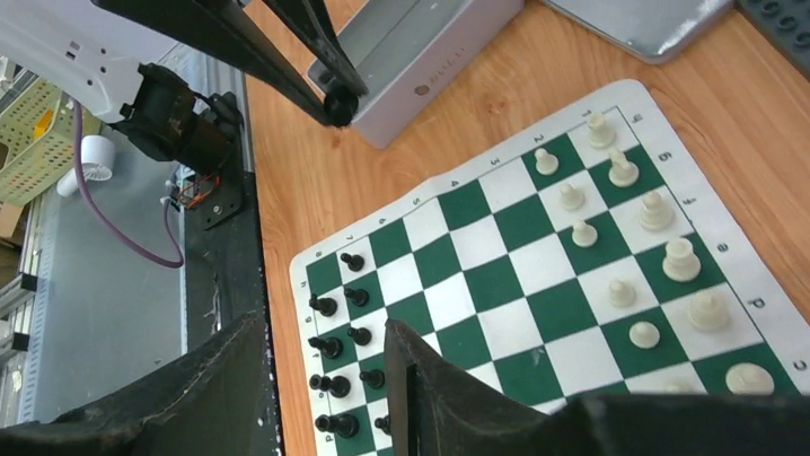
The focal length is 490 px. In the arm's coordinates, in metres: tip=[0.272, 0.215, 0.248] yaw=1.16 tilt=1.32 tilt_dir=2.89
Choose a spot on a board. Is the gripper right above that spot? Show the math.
Board: pixel (476, 271)
Spot straight below the gripper: (514, 406)
Gap right in the image ≈ -0.015 m
Gap up in the image ≈ 0.102 m
Image right, in the arm's axes = (cos(yaw), sin(yaw)) = (cos(1.16), sin(1.16)) = (0.399, 0.917)
Image up, in the arm's axes = (-sin(yaw), cos(yaw)) = (-0.917, 0.399)
Move = gap right × image right + gap up × image up = -0.015 × (0.399, 0.917) + 0.102 × (-0.917, 0.399) = (-0.100, 0.027) m
Goal = tip + move = (0.272, 0.215) + (-0.100, 0.027) = (0.172, 0.242) m
Distance to move = √((-0.100)² + 0.027²) = 0.104 m
Lined up (within 0.02 m)? 0.104 ≥ 0.02, so no
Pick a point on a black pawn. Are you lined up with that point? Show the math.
Black pawn: pixel (360, 333)
Spot straight below the gripper: (514, 406)
Gap right in the image ≈ -0.119 m
Gap up in the image ≈ 0.068 m
Image right, in the arm's axes = (cos(yaw), sin(yaw)) = (cos(1.16), sin(1.16)) = (0.399, 0.917)
Image up, in the arm's axes = (-sin(yaw), cos(yaw)) = (-0.917, 0.399)
Move = gap right × image right + gap up × image up = -0.119 × (0.399, 0.917) + 0.068 × (-0.917, 0.399) = (-0.110, -0.082) m
Goal = tip + move = (0.272, 0.215) + (-0.110, -0.082) = (0.162, 0.133) m
Distance to move = √((-0.110)² + (-0.082)²) = 0.137 m
Lined up (within 0.02 m)? 0.137 ≥ 0.02, so no
